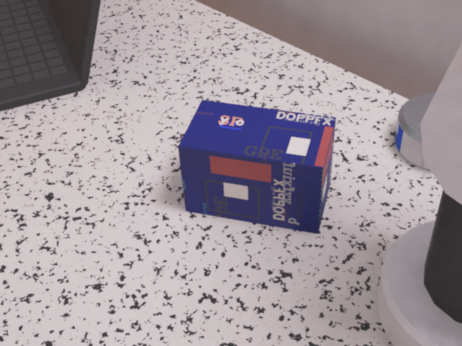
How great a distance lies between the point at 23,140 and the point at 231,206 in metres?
0.24

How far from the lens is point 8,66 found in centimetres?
74.0

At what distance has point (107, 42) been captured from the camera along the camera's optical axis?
79.5 cm

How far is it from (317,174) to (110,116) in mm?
267

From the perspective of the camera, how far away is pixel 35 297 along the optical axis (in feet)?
1.70

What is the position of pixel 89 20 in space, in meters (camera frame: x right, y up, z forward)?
(-0.144, 0.155, 0.676)

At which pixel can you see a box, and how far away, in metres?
(258,165), 0.520 metres

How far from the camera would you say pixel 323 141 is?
20.70 inches

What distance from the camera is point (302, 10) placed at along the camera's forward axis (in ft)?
2.64

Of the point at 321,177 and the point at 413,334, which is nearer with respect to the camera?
the point at 413,334

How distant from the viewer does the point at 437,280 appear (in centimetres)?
44.3

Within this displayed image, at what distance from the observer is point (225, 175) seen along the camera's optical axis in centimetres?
53.7

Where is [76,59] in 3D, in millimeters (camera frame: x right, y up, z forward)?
(-167, 123, 722)

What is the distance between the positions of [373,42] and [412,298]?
14.75 inches

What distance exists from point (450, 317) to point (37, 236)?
0.34 meters

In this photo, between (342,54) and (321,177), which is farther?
(342,54)

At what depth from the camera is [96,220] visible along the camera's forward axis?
575mm

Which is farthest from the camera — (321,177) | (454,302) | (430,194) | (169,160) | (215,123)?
(169,160)
